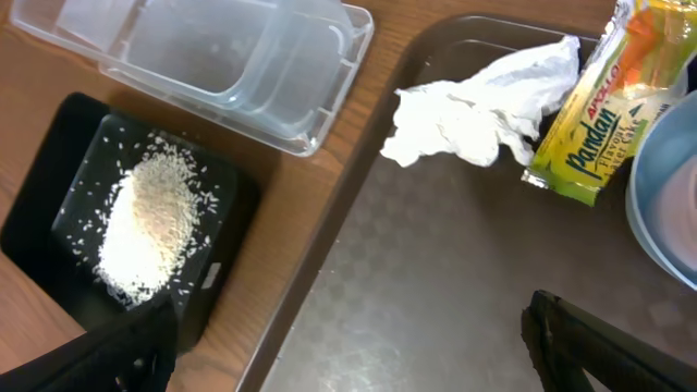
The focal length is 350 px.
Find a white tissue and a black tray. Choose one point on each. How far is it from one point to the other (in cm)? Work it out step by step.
White tissue: at (459, 118), depth ≈ 23.5 cm
Black tray: at (47, 213), depth ≈ 40.2 cm
Difference across the image ≈ 42.5 cm
Depth difference = 40.2 - 23.5 = 16.7 cm
Total distance = √(difference across the image² + depth difference²) = √(42.5² + 16.7²) = 45.7 cm
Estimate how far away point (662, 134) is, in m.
0.18
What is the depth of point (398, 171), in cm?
27.0
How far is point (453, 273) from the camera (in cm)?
24.2
